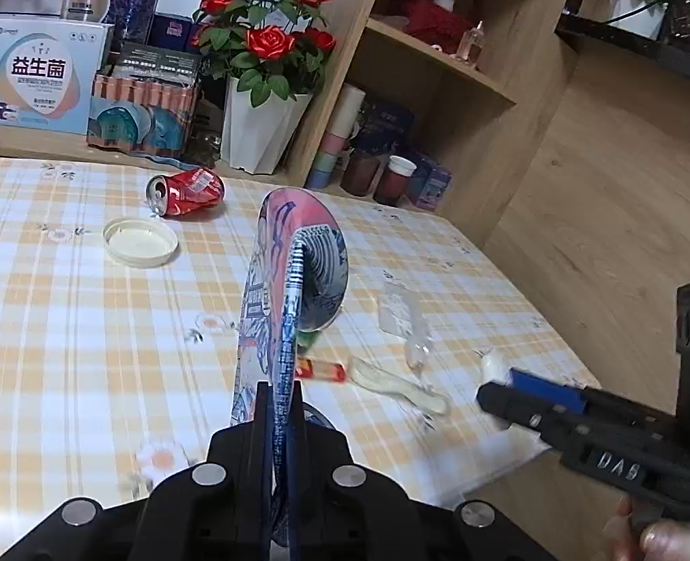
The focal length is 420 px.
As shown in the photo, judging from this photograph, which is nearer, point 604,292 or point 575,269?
point 604,292

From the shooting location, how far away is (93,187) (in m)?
0.516

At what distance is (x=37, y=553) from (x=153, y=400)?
0.294 m

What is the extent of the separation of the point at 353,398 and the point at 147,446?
0.208 m

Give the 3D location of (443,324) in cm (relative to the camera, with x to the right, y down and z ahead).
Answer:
(14.6, 6.3, 60.4)

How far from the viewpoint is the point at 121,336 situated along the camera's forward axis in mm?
344

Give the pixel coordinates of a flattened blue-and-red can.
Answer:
(279, 295)

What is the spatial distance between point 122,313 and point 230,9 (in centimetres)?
55.3

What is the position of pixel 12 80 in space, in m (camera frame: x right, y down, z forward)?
(-0.644, -0.414, 0.573)

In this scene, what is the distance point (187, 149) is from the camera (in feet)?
2.639

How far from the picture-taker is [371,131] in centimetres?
110.1

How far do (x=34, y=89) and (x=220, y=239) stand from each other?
0.556m

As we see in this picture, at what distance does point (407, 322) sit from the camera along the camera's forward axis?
54.6cm

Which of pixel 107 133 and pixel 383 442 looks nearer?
pixel 383 442

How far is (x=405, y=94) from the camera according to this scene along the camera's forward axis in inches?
43.85

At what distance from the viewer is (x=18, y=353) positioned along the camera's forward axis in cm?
27.1

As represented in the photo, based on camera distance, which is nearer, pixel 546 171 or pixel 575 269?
pixel 575 269

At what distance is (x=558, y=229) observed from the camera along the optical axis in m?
0.878
